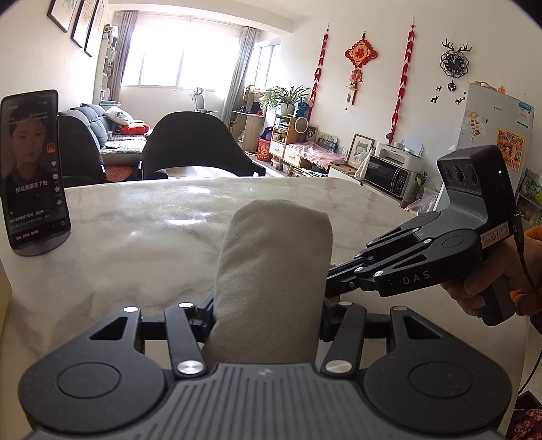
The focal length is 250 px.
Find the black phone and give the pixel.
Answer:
(32, 166)

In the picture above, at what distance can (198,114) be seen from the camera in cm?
102.2

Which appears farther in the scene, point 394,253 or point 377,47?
point 377,47

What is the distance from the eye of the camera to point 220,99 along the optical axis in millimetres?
4635

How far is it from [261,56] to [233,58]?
1.877ft

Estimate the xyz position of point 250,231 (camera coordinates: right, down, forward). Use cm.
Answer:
(-0.7, -0.1, 12.1)

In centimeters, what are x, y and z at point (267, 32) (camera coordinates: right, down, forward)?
(5.3, -399.4, 380.8)

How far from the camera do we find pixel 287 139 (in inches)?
132.25

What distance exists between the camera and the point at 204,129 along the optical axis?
3.424ft

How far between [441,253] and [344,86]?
325.8 cm

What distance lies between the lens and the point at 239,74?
439.5cm

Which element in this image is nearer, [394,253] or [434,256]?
[434,256]

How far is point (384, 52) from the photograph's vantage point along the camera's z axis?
6.728 ft

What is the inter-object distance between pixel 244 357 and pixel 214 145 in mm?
1116

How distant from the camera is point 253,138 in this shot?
13.943 ft

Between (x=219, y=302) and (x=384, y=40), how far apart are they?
3228 millimetres

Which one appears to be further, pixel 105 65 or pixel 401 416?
pixel 105 65

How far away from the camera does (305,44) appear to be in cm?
308.8
